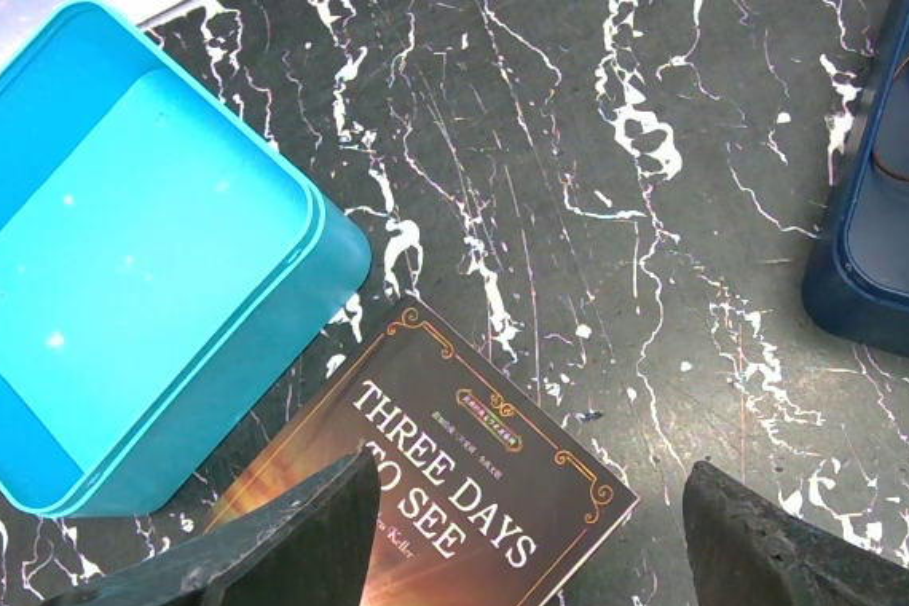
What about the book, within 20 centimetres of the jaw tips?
yes
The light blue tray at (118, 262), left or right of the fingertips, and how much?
left by 21.8 centimetres
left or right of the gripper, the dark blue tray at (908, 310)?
right
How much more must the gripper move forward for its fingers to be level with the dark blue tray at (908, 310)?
approx. 9.9 centimetres
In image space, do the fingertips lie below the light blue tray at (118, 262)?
yes
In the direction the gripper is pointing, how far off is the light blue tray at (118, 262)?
approx. 20.0 centimetres
